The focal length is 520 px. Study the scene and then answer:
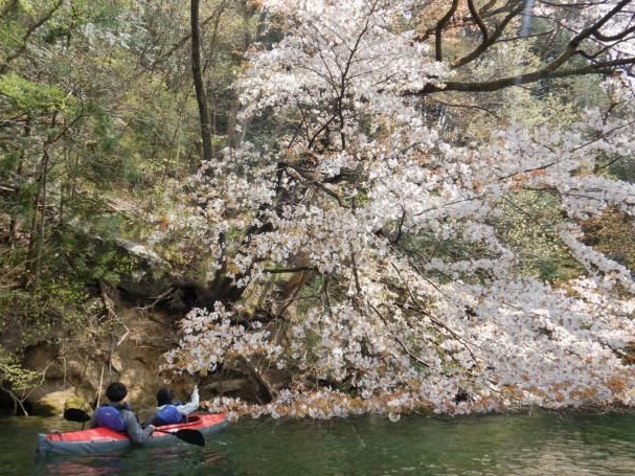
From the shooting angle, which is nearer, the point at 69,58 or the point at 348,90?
the point at 348,90

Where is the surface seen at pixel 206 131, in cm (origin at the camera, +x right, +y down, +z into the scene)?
(-182, -175, 842)

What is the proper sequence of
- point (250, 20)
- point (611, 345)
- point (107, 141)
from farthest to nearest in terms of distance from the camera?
point (250, 20) > point (107, 141) > point (611, 345)

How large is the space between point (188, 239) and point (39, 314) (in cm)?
265

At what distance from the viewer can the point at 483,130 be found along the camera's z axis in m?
11.9

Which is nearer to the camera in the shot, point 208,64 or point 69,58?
point 69,58

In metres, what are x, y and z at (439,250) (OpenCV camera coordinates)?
(2.59, 0.25, 11.34)

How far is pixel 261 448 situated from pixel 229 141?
7.77 meters

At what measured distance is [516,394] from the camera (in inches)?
248

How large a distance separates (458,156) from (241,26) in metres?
8.22

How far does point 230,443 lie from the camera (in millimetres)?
7186

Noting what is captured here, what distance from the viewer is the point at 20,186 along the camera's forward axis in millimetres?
8588

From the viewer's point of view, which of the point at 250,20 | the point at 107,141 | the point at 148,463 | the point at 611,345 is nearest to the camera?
the point at 148,463

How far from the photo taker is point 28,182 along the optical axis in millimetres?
8585

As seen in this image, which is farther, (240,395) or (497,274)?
(240,395)

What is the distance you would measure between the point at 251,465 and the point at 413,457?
7.20 ft

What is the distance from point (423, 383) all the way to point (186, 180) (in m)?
4.48

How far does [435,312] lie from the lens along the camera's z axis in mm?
6815

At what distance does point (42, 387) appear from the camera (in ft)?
27.0

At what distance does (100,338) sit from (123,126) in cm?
410

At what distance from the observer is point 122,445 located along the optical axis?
623cm

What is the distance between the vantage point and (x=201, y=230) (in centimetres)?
781

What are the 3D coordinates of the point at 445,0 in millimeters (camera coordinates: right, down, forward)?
(2208, -4125, 9020)
